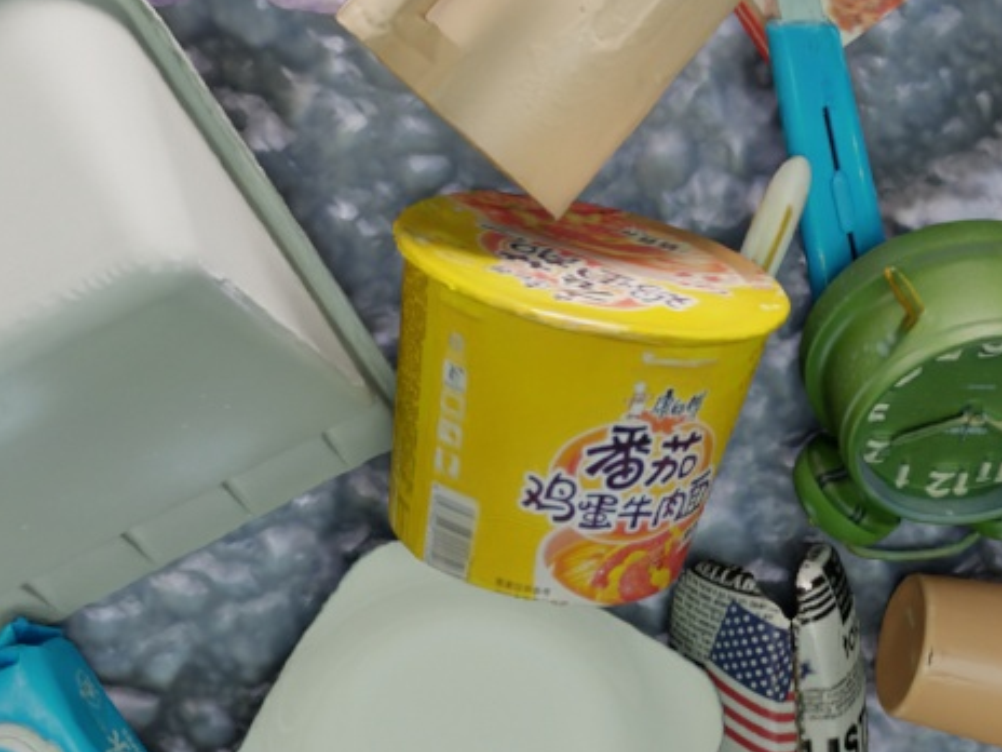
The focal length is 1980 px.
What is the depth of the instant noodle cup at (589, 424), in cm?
69.6
